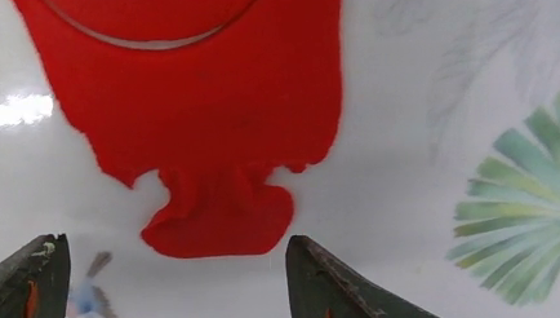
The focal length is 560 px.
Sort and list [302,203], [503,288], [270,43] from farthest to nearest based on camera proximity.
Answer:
[503,288], [302,203], [270,43]

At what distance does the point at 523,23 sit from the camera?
0.15 meters

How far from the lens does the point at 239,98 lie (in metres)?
0.15

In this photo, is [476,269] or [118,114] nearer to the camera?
[118,114]

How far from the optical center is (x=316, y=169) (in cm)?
16.1

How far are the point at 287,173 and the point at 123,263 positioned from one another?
0.06 meters

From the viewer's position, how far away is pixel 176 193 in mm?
157

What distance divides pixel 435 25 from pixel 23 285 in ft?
0.38

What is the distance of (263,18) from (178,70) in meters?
0.03

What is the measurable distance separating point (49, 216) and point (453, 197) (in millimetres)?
118

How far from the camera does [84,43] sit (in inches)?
5.33

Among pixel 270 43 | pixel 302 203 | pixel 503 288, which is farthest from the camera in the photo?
pixel 503 288

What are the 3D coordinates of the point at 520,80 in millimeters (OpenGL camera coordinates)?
(63, 21, -162)

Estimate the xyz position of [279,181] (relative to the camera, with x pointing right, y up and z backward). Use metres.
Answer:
(-0.001, -0.006, -0.161)

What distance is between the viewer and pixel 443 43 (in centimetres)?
15.3

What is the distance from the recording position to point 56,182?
5.92 inches

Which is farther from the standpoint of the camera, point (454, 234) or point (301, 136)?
point (454, 234)

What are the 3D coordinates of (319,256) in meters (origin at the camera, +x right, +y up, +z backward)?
(0.008, -0.022, -0.126)

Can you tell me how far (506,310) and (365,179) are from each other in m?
0.07

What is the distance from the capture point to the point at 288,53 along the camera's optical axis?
145 mm

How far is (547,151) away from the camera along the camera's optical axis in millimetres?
172

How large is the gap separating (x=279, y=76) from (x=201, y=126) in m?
0.02
